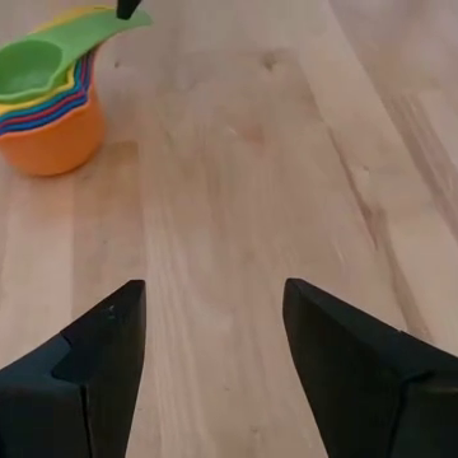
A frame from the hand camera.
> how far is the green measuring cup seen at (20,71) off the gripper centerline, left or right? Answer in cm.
Left: 11.9 cm
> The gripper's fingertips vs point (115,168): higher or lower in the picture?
Lower
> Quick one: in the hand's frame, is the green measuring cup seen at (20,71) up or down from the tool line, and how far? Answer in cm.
Up: 6.3 cm
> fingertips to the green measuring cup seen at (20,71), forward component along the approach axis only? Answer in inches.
Approx. 8.1 in
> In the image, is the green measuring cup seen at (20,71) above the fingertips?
Yes
